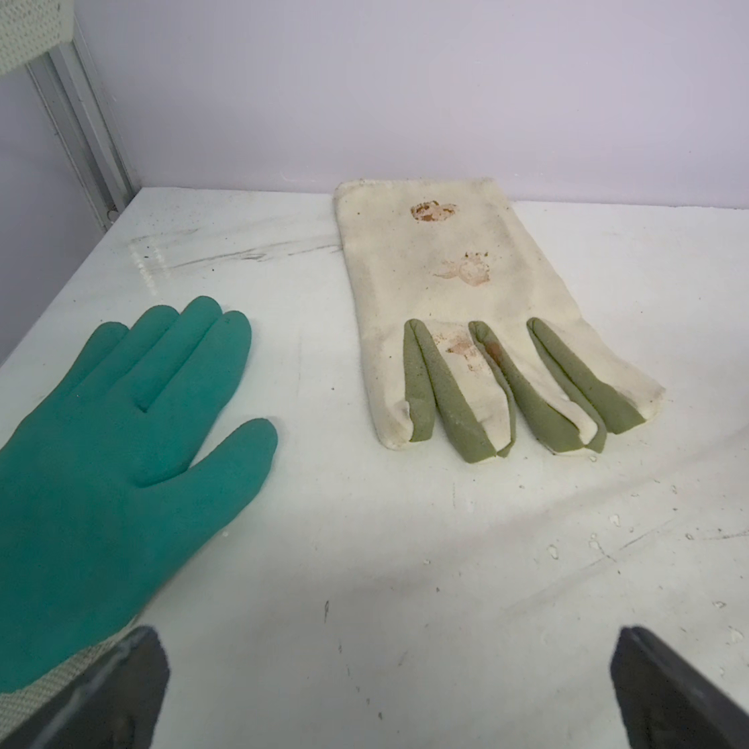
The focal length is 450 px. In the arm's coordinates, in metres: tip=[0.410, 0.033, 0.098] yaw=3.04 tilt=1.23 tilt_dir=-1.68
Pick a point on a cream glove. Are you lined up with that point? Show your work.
Cream glove: at (466, 293)
Going straight down, the gripper lands at: (398, 730)
Offset right in the picture ≈ 0.044 m
Offset up in the picture ≈ 0.209 m
Picture right, in the arm's axes = (cos(yaw), sin(yaw)) = (cos(3.04), sin(3.04)) = (-0.995, 0.101)
Picture up, in the arm's axes = (-sin(yaw), cos(yaw)) = (-0.101, -0.995)
Move = offset right × picture right + offset up × picture up = 0.044 × (-0.995, 0.101) + 0.209 × (-0.101, -0.995) = (-0.065, -0.204) m
New position = tip + move = (0.410, 0.033) + (-0.065, -0.204) = (0.345, -0.171) m
Length of the move = √((-0.065)² + (-0.204)²) = 0.214 m
Lined up (within 0.02 m)? 0.214 ≥ 0.02, so no
